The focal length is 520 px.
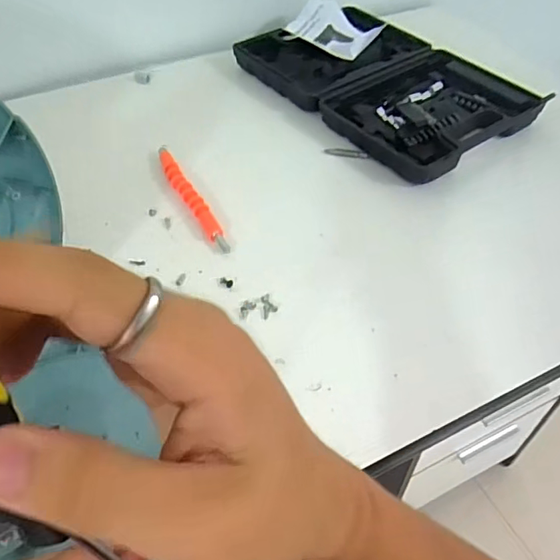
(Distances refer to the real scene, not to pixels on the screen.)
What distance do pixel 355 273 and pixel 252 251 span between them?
96 millimetres

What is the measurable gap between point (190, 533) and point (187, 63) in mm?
675

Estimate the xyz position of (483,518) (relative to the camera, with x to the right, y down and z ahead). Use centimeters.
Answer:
(41.8, 49.0, 103.4)

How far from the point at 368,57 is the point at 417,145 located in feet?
0.58

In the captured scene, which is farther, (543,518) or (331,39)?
(543,518)

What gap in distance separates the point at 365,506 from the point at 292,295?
10.59 inches

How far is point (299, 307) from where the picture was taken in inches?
17.13

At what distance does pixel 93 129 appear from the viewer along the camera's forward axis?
1.959 ft

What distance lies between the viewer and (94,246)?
1.575ft

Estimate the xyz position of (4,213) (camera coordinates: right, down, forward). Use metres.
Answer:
(-0.204, -0.049, 0.398)

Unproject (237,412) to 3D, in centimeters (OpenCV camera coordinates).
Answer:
(-1.1, 3.6, 14.1)

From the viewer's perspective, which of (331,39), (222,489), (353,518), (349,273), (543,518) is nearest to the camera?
(222,489)

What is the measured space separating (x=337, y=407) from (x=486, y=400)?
11.0 centimetres

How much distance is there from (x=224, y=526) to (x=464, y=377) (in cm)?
29.3

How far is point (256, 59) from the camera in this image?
661 mm

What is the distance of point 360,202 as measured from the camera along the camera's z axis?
1.706 feet

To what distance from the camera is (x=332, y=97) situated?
593mm

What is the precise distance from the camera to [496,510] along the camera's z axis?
1028mm

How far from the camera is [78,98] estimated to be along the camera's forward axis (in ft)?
2.11

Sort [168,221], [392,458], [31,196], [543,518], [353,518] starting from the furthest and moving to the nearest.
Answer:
1. [543,518]
2. [168,221]
3. [31,196]
4. [392,458]
5. [353,518]

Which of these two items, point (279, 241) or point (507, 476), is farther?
point (507, 476)

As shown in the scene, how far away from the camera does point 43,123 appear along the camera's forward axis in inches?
23.20

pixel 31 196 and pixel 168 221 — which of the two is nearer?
pixel 31 196
